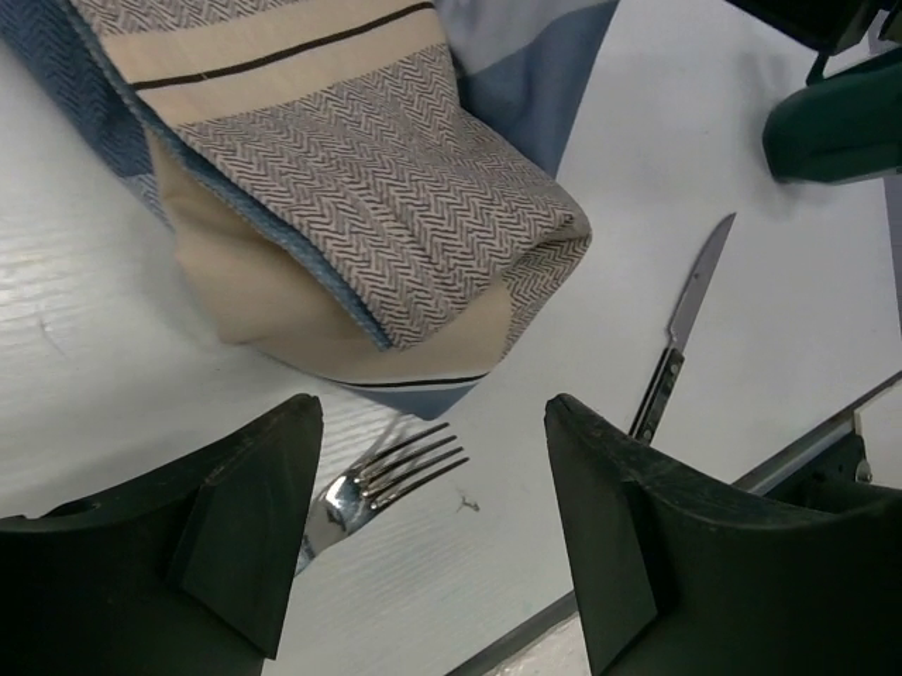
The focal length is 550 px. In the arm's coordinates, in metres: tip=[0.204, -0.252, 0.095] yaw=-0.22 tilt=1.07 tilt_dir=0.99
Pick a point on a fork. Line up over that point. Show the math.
Fork: pixel (374, 486)
Spot straight below the gripper: (325, 400)
Offset right in the picture ≈ 0.022 m
Offset up in the picture ≈ -0.036 m
Picture right, in the arm's axes = (cos(yaw), sin(yaw)) = (cos(-0.22), sin(-0.22)) = (0.976, -0.218)
Picture up, in the arm's axes = (-sin(yaw), cos(yaw)) = (0.218, 0.976)
Move = offset right · picture right + offset up · picture up = 0.022 · (0.976, -0.218) + (-0.036) · (0.218, 0.976) = (0.014, -0.040) m
New position = tip + move = (0.204, -0.252) + (0.014, -0.040) = (0.218, -0.292) m
Length of the move = √(0.014² + (-0.040)²) = 0.042 m
Lined up before moving (within 0.02 m)? 0.042 ≥ 0.02, so no
